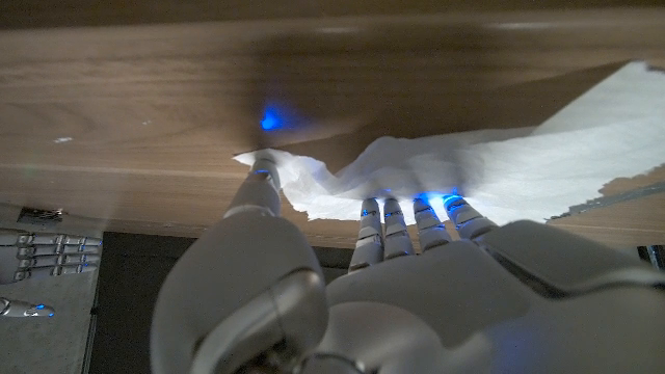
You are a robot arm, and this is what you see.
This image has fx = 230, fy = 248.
Question: Distance between the point at (x=529, y=57) and the point at (x=83, y=118) please
Options: 131 millimetres | 198 millimetres
Answer: 198 millimetres

Question: Say whether the point at (x=73, y=57) is located less than 45 millimetres from the camera that shot this.
Options: No | Yes
Answer: No

Question: Would you say the point at (x=309, y=42) or the point at (x=83, y=118) is farther from the camera?
Options: the point at (x=83, y=118) | the point at (x=309, y=42)
Answer: the point at (x=83, y=118)

